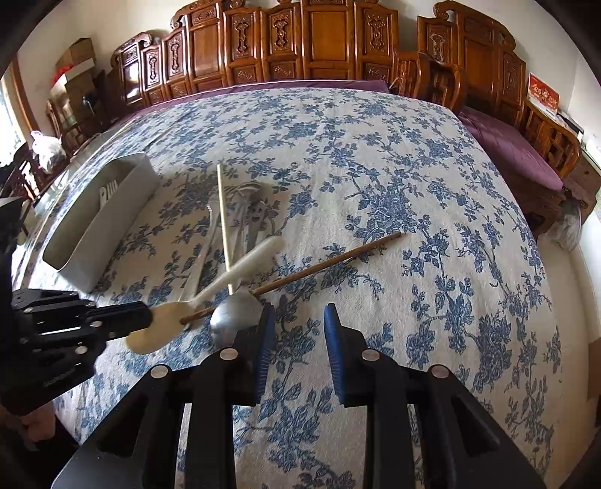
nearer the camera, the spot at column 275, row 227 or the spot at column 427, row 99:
the spot at column 275, row 227
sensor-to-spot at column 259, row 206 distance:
24.1 centimetres
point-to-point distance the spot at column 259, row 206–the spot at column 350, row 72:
110.1 centimetres
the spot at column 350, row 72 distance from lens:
87.3 centimetres
